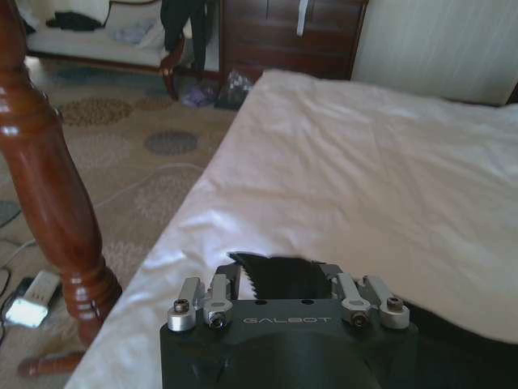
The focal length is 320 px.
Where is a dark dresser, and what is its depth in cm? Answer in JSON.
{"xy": [260, 40], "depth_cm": 266.4}
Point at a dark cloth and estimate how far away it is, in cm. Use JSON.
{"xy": [65, 20], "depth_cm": 304.9}
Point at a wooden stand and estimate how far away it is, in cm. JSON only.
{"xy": [54, 200], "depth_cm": 48.1}
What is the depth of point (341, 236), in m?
0.575
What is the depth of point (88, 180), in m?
1.731
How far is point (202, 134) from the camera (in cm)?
229.3
